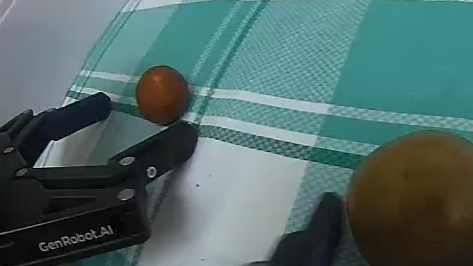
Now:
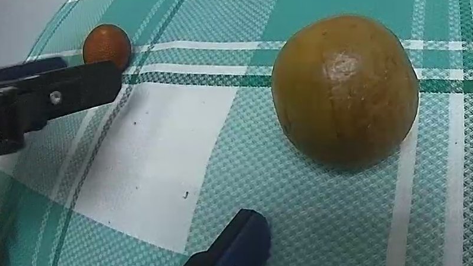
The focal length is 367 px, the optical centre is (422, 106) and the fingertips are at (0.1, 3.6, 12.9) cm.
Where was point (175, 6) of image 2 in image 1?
[236, 41]
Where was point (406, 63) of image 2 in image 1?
out of view
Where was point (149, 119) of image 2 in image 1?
[212, 184]
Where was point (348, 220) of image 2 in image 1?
out of view
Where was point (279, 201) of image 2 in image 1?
out of view
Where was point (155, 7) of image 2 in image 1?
[214, 38]
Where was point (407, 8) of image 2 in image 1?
out of view
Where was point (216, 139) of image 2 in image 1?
[285, 223]
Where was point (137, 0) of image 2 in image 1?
[194, 26]
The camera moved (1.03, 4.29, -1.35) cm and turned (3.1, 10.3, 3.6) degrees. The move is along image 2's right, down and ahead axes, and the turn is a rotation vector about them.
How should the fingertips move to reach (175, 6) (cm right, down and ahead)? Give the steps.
Same point in image 1: (236, 41)
Lens distortion: too large to triangulate
Estimated depth ≈ 18.8 cm
Right of the camera ≈ -15.6 cm
Down from the camera ≈ -6.4 cm
Offset = (right, down, depth) − fingertips = (-15.6, -6.4, 18.8) − (0.1, 3.6, 12.9) = (-15.7, -10.0, 5.9) cm
Between the fingers? no
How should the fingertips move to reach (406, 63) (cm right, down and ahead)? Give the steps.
Same point in image 1: out of view, so can't triangulate
Estimated depth ≈ 11.2 cm
Right of the camera = (x − centre x) × depth ÷ focal length = (406 − 422) × 11.2 ÷ 367 = -0.5 cm
Down from the camera = (y − centre y) × depth ÷ focal length = (63 − 106) × 11.2 ÷ 367 = -1.3 cm
Offset = (right, down, depth) − fingertips = (-0.5, -1.3, 11.2) − (0.1, 3.6, 12.9) = (-0.6, -4.9, -1.7) cm
Between the fingers? no
